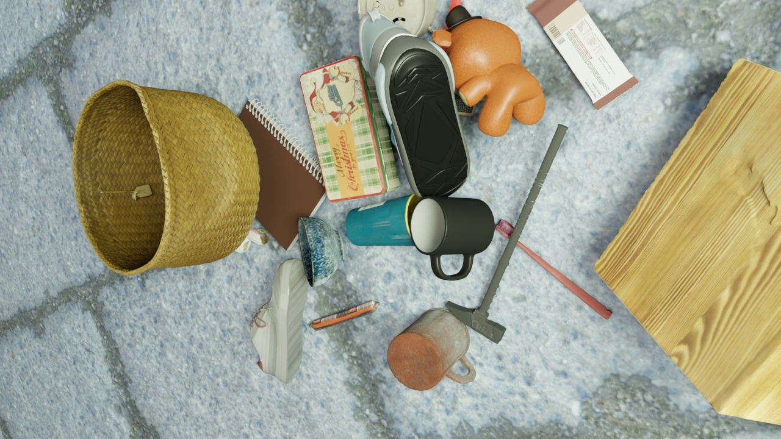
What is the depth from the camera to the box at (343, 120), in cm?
84.1
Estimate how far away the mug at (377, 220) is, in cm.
83.5
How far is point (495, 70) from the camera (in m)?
0.651
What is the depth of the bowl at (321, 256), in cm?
90.1
